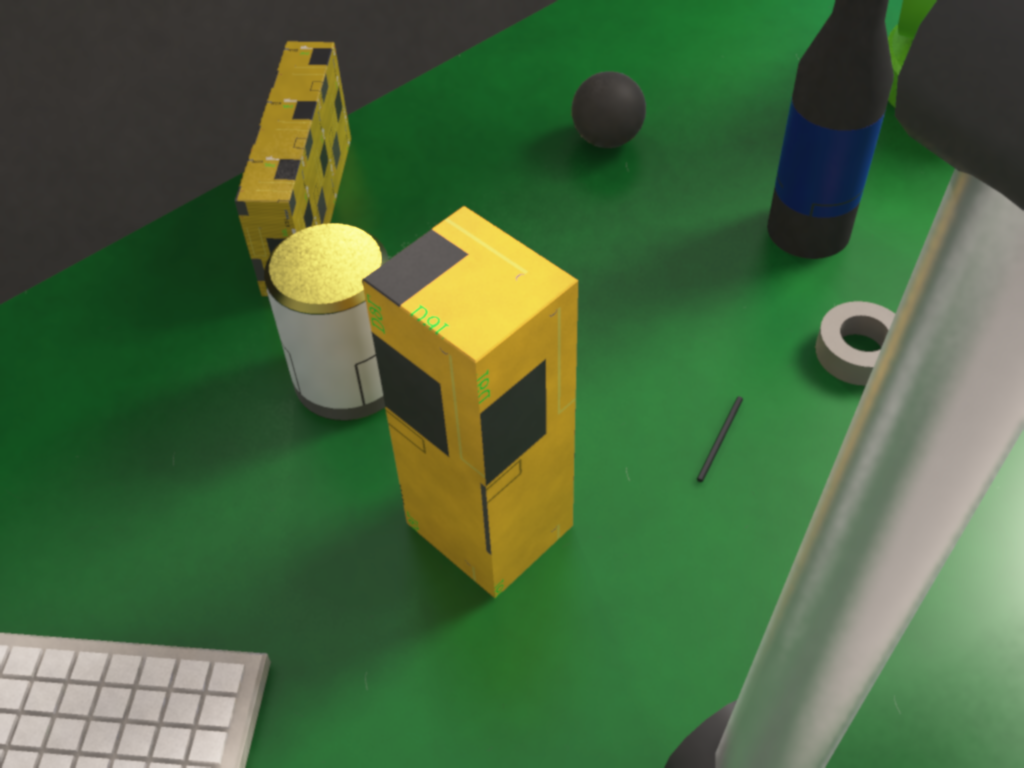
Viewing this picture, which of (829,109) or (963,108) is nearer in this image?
(963,108)

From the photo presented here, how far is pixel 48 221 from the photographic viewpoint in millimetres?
1072

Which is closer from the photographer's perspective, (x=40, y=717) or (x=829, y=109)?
(x=40, y=717)

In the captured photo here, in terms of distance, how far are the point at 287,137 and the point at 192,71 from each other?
13.78 inches

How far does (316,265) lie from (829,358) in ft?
1.095

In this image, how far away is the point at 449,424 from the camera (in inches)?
22.19

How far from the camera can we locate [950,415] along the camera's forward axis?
0.280 metres

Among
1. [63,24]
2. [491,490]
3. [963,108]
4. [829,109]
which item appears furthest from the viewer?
[63,24]

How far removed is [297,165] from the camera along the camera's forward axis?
0.771 metres

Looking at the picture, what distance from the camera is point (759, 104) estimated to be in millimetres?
940

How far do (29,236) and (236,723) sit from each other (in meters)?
0.629

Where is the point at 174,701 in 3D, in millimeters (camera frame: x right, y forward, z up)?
(-179, 616, -168)

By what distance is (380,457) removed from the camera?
0.732 meters

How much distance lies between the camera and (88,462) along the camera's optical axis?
737 mm

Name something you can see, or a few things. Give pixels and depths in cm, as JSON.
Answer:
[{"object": "ball", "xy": [608, 109], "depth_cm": 86.8}, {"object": "can", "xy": [327, 318], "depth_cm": 67.0}]

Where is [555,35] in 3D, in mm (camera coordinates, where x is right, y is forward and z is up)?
(38, 1007, 302)

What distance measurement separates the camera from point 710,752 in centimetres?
48.0

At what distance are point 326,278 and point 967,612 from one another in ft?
1.350
